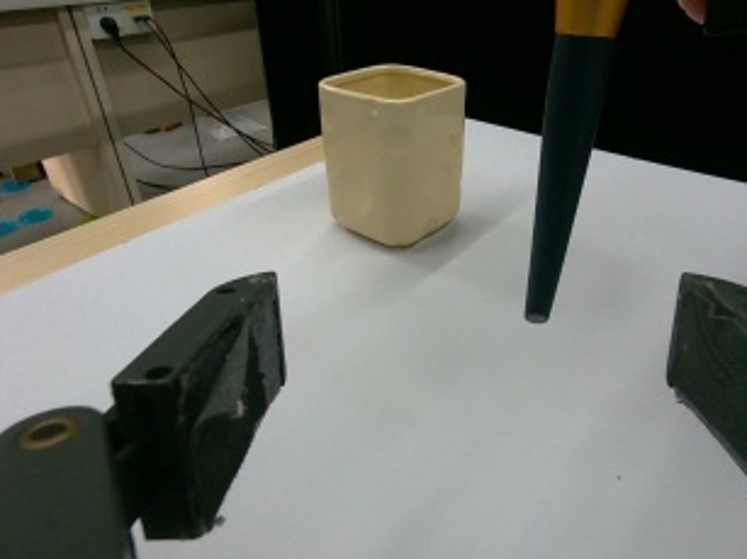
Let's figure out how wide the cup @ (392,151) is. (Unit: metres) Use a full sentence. Side to side, the width of the cup @ (392,151) is about 0.097 m.
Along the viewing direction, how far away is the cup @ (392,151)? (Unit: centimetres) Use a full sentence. Seen from the camera, the cup @ (392,151) lies at a depth of 34.4 cm.
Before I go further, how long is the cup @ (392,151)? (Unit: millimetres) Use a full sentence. Measured end to end, the cup @ (392,151) is approximately 138 mm.
